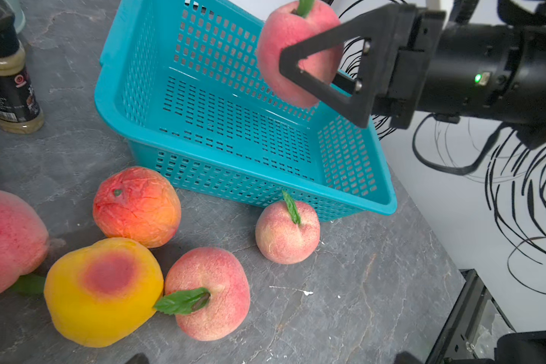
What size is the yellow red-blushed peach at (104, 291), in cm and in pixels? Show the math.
Actual size ≈ 6.8 cm
Edge pixels: (87, 246), (122, 338)
Size in the image = √((122 - 87)² + (338 - 246)²) = 98 px
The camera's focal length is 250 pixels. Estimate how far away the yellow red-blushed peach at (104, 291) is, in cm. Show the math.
Depth = focal length · actual size / size in the image = 250 · 6.8 / 98 = 17.3 cm
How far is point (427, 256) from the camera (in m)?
0.529
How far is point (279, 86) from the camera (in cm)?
22.0
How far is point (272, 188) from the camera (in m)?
0.292
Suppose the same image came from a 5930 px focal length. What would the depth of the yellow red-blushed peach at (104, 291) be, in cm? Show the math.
Depth = focal length · actual size / size in the image = 5930 · 6.8 / 98 = 411.5 cm
